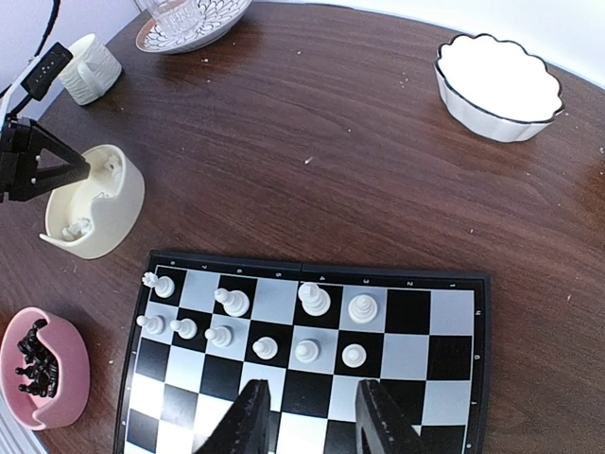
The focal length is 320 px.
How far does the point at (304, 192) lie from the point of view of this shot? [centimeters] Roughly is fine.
28 cm

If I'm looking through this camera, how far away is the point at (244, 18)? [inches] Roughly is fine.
18 in

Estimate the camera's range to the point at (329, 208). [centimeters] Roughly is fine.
27 cm

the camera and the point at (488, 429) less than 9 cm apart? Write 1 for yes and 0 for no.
0

